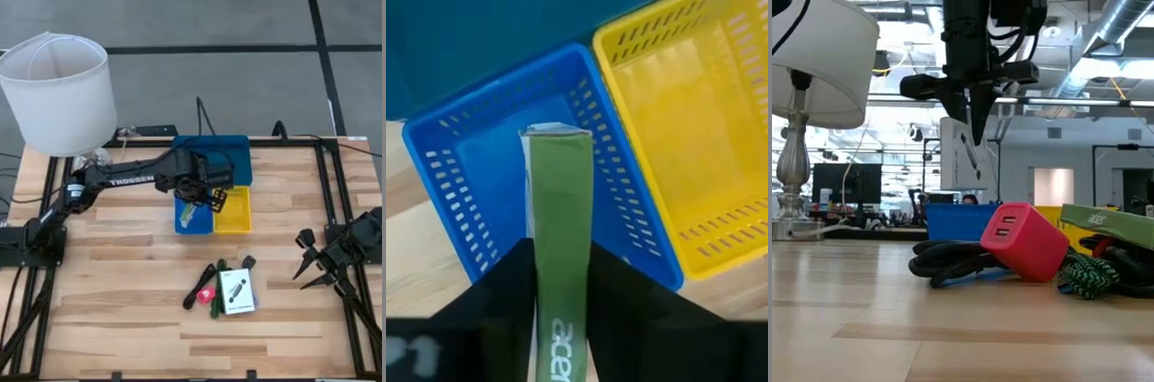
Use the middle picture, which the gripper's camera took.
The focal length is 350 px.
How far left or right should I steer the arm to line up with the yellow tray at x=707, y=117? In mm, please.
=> 117 mm right.
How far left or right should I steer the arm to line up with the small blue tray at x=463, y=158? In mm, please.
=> 57 mm left.
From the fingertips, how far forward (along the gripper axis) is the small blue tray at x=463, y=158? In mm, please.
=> 147 mm.
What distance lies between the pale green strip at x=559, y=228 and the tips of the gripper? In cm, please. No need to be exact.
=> 3 cm.
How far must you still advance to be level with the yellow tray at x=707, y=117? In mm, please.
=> 152 mm.
